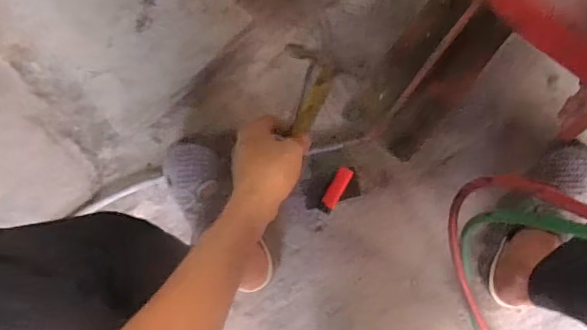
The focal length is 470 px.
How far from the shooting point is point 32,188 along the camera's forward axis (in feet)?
2.686

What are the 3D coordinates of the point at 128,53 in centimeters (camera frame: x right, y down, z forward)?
(-26.4, -17.8, 80.6)

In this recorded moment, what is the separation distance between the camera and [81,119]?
84.9 cm

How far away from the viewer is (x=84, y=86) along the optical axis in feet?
2.654

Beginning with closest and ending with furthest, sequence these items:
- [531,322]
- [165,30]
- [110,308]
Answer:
1. [110,308]
2. [531,322]
3. [165,30]

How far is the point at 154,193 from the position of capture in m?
0.798

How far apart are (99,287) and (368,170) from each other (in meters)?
0.444

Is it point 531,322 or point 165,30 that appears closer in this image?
point 531,322

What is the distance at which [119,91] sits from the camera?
2.631 ft

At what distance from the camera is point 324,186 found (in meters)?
0.753

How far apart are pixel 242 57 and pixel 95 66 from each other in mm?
237

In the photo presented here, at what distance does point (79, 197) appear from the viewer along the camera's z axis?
2.648 ft

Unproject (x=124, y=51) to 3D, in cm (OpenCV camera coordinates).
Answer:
(-27.0, -18.2, 80.7)

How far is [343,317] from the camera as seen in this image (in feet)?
2.423

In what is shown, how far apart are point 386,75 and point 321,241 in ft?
0.915

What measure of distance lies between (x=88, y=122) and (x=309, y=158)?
1.269 feet

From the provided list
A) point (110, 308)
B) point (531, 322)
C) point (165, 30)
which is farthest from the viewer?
point (165, 30)

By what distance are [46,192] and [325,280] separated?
1.566 feet

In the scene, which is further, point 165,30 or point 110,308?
point 165,30

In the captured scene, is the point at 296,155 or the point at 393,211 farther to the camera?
the point at 393,211

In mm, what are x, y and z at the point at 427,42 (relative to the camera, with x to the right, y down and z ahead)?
(182, -164, 630)

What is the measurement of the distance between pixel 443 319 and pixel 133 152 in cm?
56.9

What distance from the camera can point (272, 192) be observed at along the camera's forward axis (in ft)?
1.431
